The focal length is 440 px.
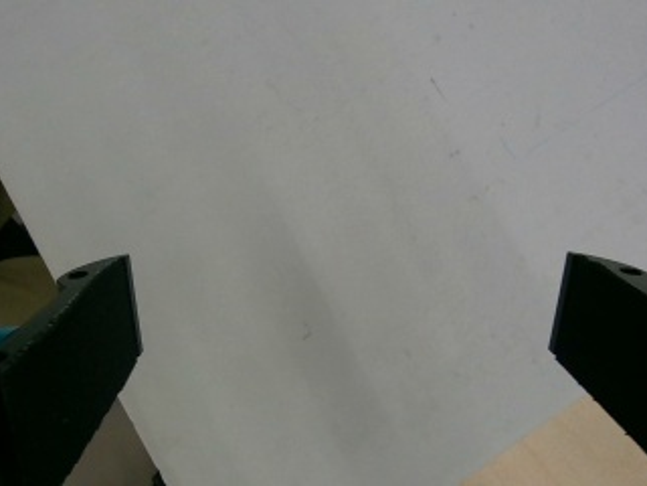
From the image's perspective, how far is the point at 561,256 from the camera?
0.250m

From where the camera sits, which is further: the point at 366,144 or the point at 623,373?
the point at 366,144

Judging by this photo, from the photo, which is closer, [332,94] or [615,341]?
[615,341]

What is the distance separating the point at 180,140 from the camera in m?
0.244

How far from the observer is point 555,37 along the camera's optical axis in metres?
0.268

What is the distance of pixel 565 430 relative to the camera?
256 mm

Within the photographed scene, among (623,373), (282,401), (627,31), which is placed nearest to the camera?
(623,373)

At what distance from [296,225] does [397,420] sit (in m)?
0.116

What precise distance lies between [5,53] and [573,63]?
0.334 m

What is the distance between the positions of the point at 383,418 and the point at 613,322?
6.59 inches

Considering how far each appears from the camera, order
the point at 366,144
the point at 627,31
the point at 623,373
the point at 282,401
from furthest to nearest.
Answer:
the point at 627,31, the point at 366,144, the point at 282,401, the point at 623,373

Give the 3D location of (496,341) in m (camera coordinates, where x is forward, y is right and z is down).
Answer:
(0.241, 0.092, 0.053)

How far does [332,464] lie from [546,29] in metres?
0.277

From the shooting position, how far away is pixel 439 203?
0.250 metres

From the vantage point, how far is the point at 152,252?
23.4cm

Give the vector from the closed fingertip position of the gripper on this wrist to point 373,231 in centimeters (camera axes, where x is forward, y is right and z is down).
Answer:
(13.2, 2.5, -1.3)

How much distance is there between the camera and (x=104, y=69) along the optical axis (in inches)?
9.71

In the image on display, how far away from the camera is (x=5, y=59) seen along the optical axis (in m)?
0.244

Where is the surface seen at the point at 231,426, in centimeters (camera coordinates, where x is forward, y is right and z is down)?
(22.5, -4.8, 9.5)

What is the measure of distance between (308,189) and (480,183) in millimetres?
97

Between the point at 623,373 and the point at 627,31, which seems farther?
the point at 627,31

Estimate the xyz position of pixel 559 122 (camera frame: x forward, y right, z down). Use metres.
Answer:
(0.261, 0.136, -0.070)

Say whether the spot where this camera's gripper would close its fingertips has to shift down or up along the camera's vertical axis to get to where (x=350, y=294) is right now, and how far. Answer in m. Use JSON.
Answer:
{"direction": "down", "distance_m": 0.021}

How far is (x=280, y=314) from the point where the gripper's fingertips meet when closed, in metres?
0.129

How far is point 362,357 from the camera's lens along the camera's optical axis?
23.5cm

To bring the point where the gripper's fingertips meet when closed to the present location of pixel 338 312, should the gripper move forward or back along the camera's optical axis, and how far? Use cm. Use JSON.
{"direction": "forward", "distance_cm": 12.5}

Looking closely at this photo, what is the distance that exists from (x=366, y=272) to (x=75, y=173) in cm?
17.1
